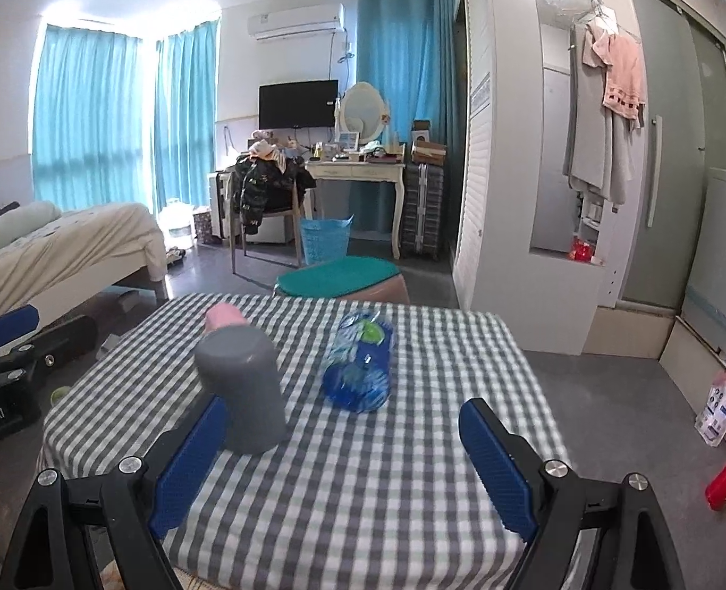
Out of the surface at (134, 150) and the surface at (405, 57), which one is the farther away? surface at (134, 150)
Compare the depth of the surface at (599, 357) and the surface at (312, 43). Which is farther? surface at (312, 43)
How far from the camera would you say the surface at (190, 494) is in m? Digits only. 0.07
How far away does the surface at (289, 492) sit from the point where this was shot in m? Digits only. 0.22
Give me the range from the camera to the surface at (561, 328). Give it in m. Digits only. 1.27
